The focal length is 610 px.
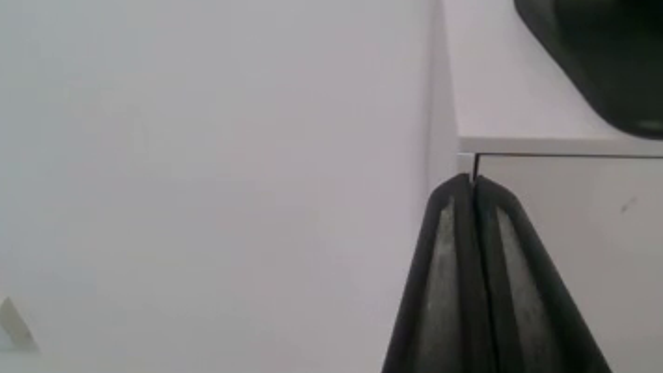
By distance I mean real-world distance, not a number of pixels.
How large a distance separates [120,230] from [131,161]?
0.11 m

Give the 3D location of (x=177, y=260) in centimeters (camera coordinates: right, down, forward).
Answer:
(-20.0, 9.9, 83.2)

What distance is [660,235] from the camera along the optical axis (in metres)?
0.35

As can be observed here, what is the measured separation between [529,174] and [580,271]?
0.303 feet

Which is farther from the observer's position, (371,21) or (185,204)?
(185,204)

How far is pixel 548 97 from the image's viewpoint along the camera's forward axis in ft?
1.12

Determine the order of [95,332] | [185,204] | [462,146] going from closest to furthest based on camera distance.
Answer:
[462,146] → [185,204] → [95,332]

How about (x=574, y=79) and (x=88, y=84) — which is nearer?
(x=574, y=79)

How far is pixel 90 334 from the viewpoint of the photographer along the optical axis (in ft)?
3.08

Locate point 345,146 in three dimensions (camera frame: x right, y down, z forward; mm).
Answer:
(17, -45, 701)

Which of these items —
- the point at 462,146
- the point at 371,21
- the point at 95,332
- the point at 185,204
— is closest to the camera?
the point at 462,146

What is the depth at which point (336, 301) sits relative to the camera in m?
0.86

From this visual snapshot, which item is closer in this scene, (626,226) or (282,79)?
(626,226)

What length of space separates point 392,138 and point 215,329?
1.382ft

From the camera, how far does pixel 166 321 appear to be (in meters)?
0.91

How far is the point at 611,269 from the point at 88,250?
67.6cm

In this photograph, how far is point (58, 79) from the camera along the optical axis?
68.7cm

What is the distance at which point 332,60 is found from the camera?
64.2 cm

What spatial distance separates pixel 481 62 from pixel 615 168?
0.11m

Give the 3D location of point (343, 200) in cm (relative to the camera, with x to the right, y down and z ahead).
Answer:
(1.6, 1.8, 74.8)

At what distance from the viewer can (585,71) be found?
1.125 feet

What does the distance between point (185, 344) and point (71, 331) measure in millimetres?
161

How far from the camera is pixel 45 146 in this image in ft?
2.42
